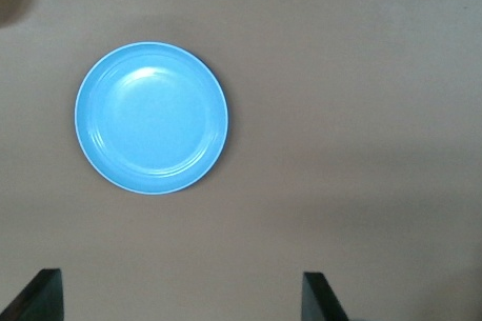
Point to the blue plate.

(153, 117)

